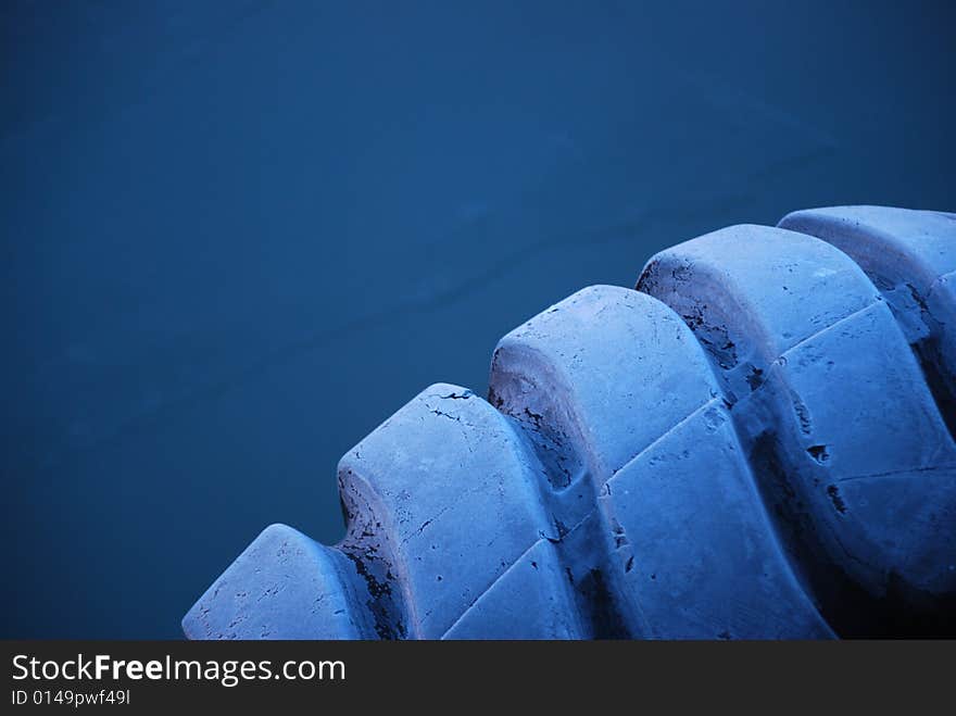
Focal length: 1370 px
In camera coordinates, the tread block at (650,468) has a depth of 99.8 centimeters.
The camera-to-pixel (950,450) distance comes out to 101.7 centimeters.
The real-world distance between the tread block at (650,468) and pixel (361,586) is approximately 24.2 centimeters.
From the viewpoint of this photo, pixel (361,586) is 105.5 centimeters away.
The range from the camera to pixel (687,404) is 101.4 centimeters.
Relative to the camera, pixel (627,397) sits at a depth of 102.1 centimeters.
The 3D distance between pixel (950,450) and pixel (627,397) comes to 24.2 centimeters.
